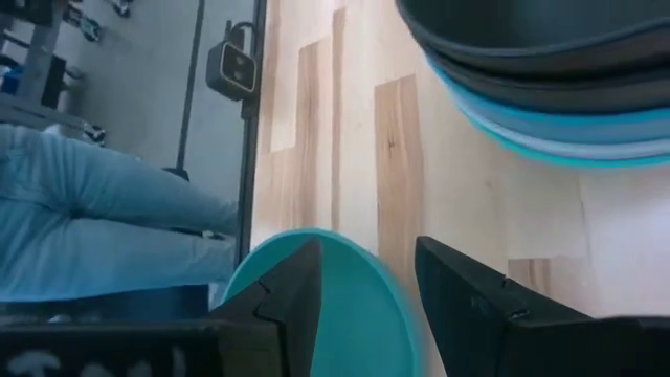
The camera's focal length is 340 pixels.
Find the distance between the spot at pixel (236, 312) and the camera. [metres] 0.060 m.
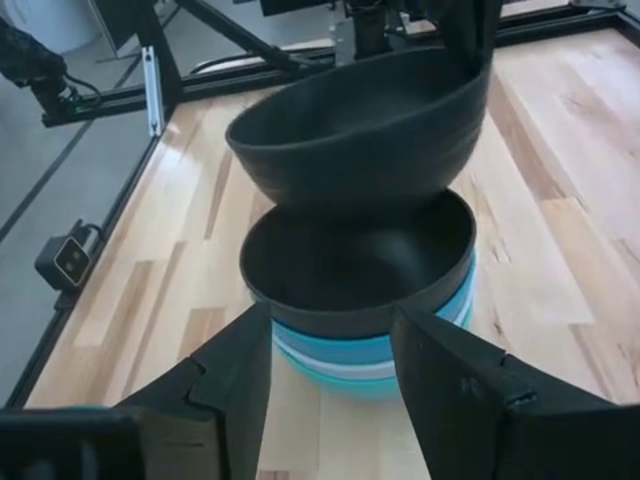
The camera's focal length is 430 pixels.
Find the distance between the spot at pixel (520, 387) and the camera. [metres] 0.066 m.
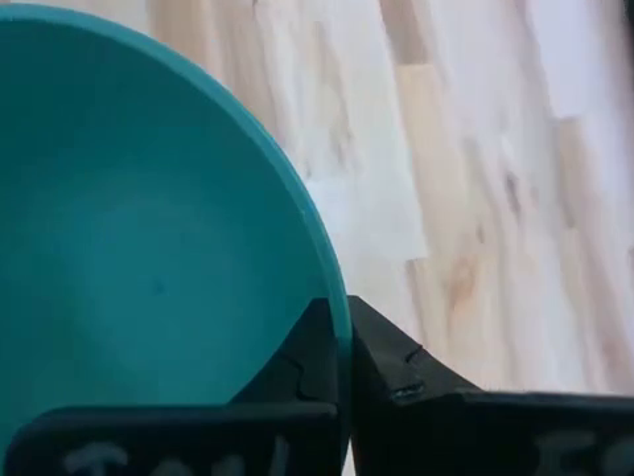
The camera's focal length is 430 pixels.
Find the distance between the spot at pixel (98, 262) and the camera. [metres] 0.137 m.
